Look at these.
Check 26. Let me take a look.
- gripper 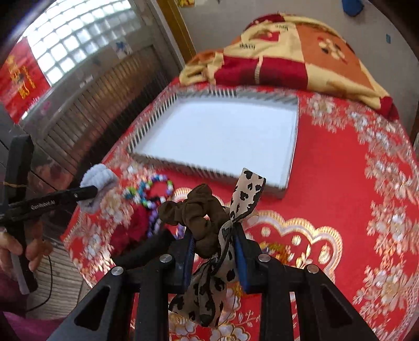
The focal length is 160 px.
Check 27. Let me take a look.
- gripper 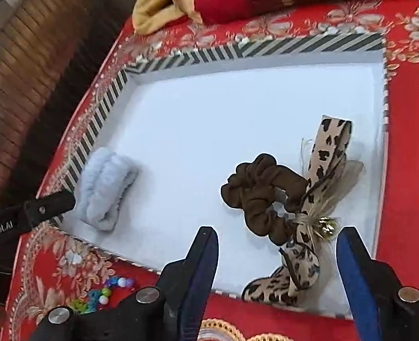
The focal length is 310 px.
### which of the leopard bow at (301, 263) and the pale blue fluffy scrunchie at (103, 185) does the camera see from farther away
My answer is the pale blue fluffy scrunchie.

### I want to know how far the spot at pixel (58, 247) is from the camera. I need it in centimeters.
35.7 centimeters from the camera.

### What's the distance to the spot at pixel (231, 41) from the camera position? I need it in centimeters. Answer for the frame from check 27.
The spot at pixel (231, 41) sits about 36.6 centimeters away.

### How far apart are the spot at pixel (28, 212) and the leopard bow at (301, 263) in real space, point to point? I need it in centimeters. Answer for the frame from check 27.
Straight line: 19.2 centimeters.

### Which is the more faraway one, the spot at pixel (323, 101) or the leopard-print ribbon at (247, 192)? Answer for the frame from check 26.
The spot at pixel (323, 101), it's more distant.

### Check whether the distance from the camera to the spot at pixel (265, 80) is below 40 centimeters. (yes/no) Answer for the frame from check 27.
yes

